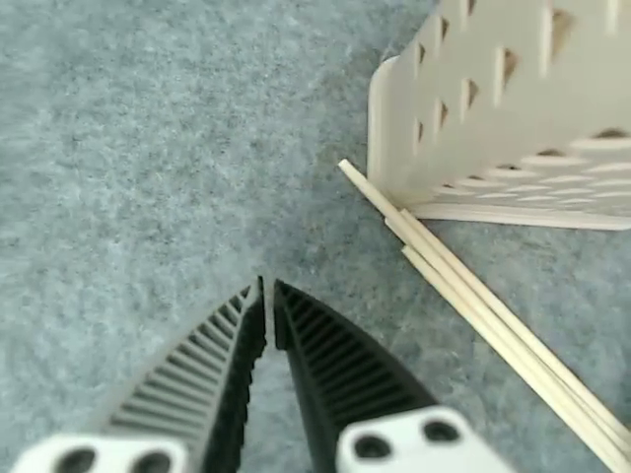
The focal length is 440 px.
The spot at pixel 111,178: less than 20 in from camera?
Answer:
yep
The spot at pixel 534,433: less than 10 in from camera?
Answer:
yep
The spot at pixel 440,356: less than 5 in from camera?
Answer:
nope
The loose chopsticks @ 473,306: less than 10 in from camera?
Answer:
yep
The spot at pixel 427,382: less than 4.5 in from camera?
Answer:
nope
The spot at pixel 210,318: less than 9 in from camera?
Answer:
yep
